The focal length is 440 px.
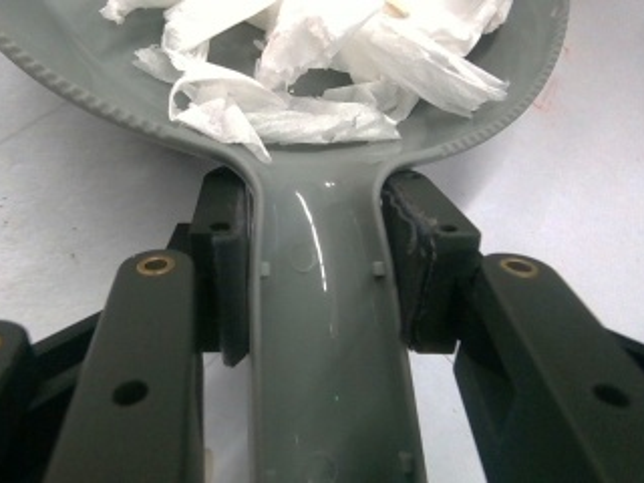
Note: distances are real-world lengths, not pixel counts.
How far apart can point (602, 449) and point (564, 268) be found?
0.136 meters

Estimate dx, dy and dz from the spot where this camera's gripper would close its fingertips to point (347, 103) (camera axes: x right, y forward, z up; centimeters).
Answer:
(1.1, 0.7, 3.1)

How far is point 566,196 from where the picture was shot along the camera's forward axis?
0.182 metres

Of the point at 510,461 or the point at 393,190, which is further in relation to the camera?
the point at 393,190

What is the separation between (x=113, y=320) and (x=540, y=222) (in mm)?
160

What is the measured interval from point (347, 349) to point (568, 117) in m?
0.169

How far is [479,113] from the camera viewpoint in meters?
0.115

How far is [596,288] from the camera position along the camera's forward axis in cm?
17.1

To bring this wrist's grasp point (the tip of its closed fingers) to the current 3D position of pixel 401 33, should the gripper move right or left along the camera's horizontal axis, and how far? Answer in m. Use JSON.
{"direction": "right", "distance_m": 0.024}

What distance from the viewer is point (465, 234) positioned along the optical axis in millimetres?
79

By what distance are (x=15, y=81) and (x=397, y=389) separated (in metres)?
0.148

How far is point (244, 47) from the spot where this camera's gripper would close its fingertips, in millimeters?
61

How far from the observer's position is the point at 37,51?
86 millimetres

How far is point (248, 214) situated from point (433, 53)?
0.062 meters

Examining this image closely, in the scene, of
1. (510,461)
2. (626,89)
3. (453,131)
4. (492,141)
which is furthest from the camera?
(626,89)

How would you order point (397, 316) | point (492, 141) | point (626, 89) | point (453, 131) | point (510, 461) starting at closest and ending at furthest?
point (510, 461)
point (397, 316)
point (453, 131)
point (492, 141)
point (626, 89)

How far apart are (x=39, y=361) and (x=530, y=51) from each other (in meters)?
0.143

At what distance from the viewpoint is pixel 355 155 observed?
0.108 meters

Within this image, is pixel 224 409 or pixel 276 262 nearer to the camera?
pixel 276 262

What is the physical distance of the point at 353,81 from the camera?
0.412 feet

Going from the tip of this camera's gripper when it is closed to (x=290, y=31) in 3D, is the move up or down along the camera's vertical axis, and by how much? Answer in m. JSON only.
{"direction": "up", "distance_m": 0.047}

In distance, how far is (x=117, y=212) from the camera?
0.129 m

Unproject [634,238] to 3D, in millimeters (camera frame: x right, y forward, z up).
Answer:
(124, 184, 1)

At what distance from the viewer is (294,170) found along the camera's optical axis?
10.0cm

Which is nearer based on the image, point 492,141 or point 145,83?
point 145,83

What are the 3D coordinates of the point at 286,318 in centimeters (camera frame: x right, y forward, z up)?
(-0.7, 8.4, -1.5)

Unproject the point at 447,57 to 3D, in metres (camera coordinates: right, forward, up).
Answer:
(0.031, 0.110, 0.045)
